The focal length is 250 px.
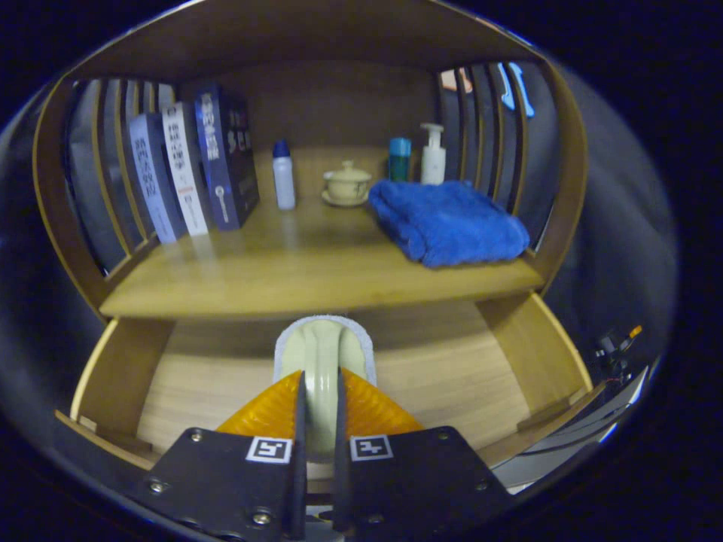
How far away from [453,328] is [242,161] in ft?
1.454

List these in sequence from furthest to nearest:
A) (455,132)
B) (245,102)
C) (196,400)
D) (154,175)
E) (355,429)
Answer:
(455,132)
(245,102)
(154,175)
(196,400)
(355,429)

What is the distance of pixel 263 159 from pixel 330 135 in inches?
5.57

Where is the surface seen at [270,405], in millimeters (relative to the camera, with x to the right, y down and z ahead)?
(-40, 73, 94)

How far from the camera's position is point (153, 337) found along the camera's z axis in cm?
23.1

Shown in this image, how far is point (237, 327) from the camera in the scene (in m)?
0.309

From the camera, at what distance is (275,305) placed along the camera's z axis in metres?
0.199

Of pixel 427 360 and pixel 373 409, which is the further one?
pixel 427 360

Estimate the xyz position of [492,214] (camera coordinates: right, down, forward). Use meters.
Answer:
(0.174, -0.084, 0.282)

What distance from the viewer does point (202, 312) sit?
0.598 feet

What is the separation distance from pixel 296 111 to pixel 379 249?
1.158 ft

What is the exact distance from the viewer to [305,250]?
0.281 m

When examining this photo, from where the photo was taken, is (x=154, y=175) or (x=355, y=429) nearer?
(x=355, y=429)

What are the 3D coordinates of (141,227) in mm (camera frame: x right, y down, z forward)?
(-315, -80, 249)

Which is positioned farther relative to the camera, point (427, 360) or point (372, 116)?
point (372, 116)

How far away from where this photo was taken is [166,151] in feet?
0.762

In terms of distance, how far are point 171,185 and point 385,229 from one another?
0.324 meters

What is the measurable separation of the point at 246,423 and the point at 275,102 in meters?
0.527

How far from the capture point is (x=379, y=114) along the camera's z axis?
1.300 ft

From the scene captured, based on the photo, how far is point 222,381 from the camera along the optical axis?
0.772ft

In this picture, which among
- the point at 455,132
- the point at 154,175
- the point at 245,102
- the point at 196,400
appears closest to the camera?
the point at 196,400

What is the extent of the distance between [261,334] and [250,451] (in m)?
0.274

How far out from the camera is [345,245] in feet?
0.969
